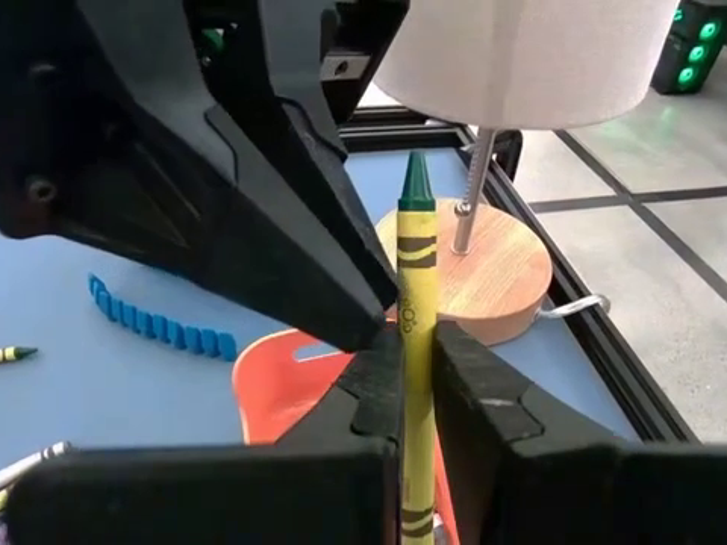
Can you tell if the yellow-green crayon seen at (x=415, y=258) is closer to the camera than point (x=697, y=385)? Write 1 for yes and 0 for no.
1
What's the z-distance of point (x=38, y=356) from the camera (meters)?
Point (x=38, y=356) sits about 0.330 meters away.
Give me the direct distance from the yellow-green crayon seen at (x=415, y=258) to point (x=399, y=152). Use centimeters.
About 46.9 centimeters apart.
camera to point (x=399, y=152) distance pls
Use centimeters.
About 54.9 centimeters.
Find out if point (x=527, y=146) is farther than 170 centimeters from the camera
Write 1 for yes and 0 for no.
1
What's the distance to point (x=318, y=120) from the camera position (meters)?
About 0.112 meters from the camera.
